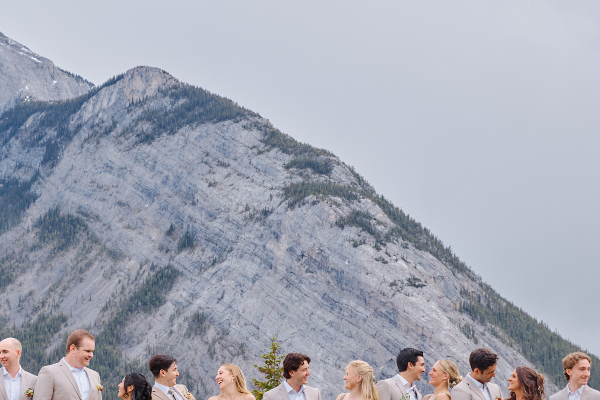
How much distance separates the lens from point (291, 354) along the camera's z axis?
11451 mm

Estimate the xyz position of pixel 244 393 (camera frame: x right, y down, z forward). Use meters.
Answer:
(-0.77, 2.70, 11.48)

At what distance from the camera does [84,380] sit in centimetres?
1090

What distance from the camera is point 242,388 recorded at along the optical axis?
1142 centimetres

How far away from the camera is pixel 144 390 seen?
1084 centimetres

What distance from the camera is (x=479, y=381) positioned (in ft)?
37.7

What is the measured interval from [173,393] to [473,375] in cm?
407

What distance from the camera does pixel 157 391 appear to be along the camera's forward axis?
11182mm

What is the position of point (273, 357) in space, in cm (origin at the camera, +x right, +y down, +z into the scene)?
(-113, 665, 3498)

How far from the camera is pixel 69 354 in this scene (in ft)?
35.4

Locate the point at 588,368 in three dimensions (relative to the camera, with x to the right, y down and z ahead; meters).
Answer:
(3.80, 2.25, 11.40)

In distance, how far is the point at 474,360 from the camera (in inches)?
440

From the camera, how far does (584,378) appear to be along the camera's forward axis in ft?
37.1

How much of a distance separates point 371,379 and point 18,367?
4692mm

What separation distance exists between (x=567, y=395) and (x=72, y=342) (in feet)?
21.9
